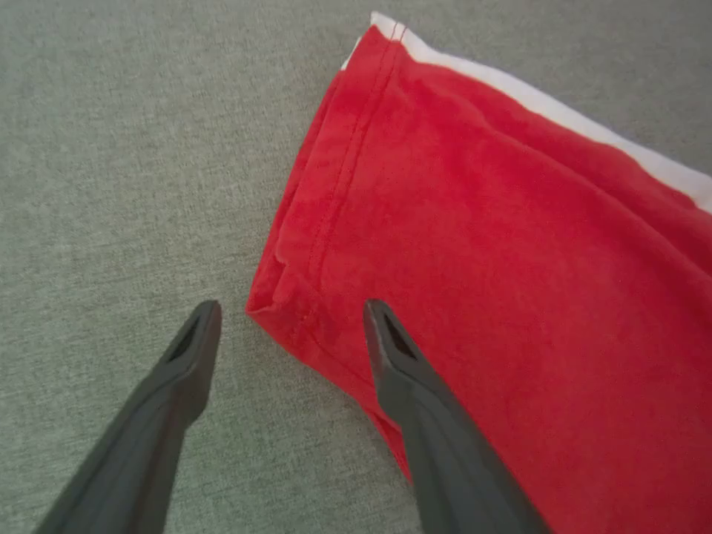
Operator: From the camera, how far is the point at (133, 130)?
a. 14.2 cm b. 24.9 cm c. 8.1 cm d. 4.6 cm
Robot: a.
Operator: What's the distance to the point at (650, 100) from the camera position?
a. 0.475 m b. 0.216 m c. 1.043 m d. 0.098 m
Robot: b.
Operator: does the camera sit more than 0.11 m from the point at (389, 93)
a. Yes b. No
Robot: a.
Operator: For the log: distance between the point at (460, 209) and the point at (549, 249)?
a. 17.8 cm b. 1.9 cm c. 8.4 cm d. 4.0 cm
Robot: d.
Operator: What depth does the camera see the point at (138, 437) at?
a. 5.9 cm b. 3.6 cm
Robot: a.
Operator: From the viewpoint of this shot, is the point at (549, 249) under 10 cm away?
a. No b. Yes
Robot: a.
